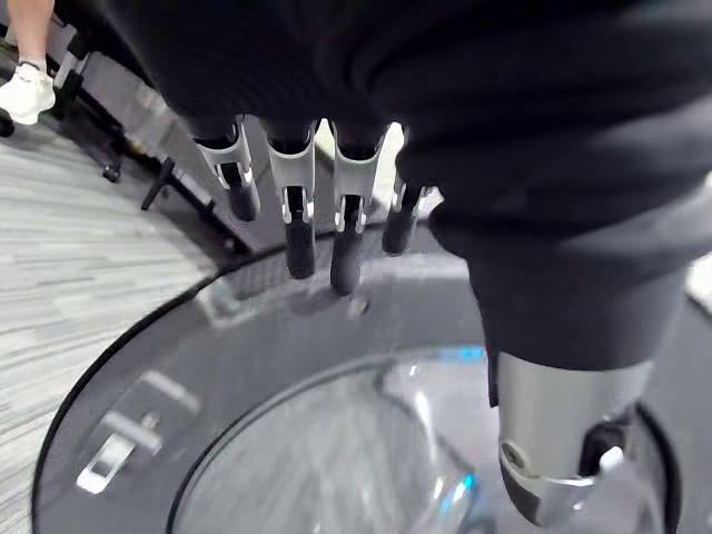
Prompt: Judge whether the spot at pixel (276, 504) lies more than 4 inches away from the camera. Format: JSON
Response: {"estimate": true}

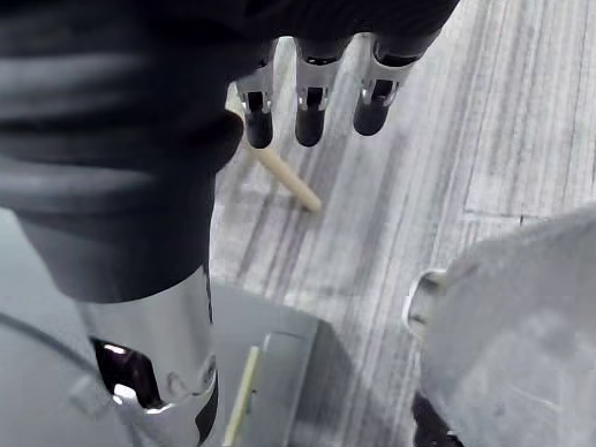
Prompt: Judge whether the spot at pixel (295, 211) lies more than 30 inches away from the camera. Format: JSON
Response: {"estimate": false}

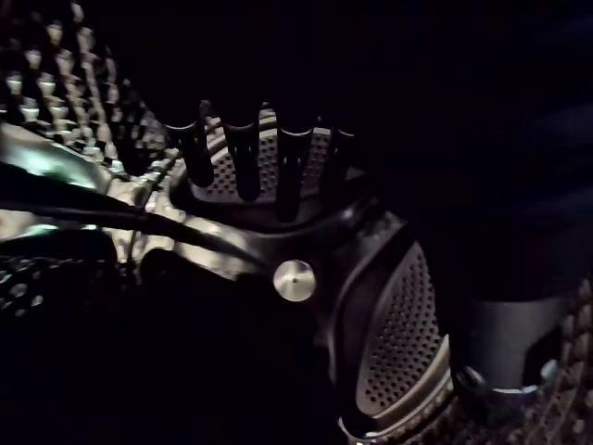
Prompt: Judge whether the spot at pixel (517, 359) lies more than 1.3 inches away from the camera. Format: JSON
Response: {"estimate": true}

